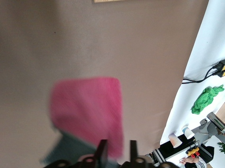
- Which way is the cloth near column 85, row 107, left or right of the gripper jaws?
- Easy: left.
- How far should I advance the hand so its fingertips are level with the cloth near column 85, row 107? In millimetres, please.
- 59 millimetres from the fingertips.
